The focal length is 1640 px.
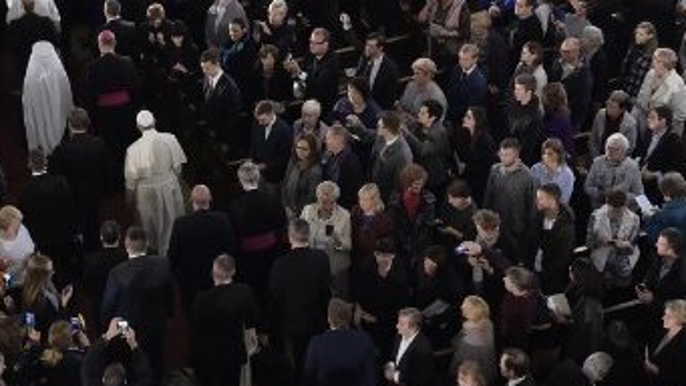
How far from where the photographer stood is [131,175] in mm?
11257

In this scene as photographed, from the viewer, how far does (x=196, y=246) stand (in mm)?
10355

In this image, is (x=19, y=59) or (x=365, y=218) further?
(x=19, y=59)

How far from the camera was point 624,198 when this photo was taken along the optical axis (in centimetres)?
1034

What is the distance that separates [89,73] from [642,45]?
412 cm

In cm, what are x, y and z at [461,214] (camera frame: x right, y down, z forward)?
(75, 13, 1049)

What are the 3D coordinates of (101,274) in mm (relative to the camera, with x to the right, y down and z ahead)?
(-1508, 511, 10198)

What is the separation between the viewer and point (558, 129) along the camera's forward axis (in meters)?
11.7

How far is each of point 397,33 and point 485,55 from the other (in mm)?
1994

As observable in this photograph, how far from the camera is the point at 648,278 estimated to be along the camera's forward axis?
33.6ft

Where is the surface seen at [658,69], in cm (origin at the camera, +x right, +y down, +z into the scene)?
(221, -87, 1161)

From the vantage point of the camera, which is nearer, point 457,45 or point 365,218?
point 365,218

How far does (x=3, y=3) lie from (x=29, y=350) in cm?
499

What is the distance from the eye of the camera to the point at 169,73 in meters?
13.0

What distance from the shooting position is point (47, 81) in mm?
12359

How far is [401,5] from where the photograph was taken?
14.5 m

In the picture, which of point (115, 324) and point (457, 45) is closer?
point (115, 324)

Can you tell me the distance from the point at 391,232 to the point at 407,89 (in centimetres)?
189

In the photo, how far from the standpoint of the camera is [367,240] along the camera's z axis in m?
10.3

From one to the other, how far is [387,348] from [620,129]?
96.9 inches

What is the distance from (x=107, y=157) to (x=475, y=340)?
3.38m
